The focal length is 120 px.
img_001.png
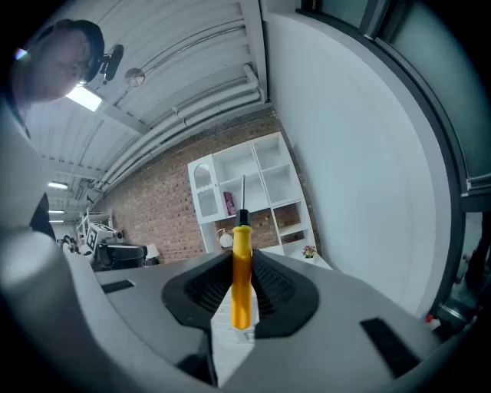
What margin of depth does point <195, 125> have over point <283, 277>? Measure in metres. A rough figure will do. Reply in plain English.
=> Point <195, 125> is farther by 1.3 metres.
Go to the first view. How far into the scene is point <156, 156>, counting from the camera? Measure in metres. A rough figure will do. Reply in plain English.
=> Somewhere near 1.7 metres.
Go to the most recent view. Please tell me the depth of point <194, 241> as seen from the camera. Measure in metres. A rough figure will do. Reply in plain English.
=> Around 1.4 metres.
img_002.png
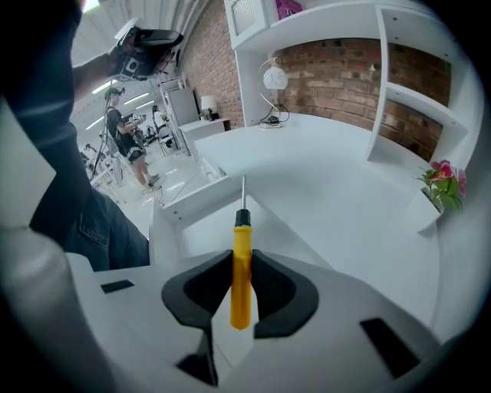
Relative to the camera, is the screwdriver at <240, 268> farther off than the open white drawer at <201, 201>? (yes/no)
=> no
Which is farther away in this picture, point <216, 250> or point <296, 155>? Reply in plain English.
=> Probably point <296, 155>.
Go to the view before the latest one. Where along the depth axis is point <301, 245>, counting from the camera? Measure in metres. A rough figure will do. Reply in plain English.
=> Looks like 1.1 metres.
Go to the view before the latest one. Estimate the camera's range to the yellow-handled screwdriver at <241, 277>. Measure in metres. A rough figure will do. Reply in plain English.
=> It's about 0.1 metres away.
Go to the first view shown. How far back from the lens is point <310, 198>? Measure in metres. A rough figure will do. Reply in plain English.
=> 1.2 metres or so.
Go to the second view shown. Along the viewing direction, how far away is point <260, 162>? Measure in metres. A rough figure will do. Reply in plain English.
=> Roughly 0.3 metres.
